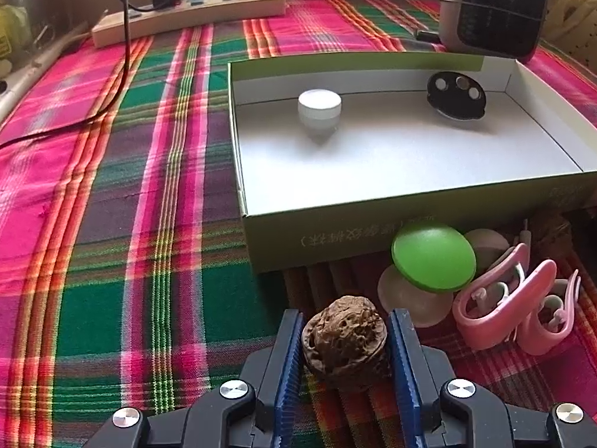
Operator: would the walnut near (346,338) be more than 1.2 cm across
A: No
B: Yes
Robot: B
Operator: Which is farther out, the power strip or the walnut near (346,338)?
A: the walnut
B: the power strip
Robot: B
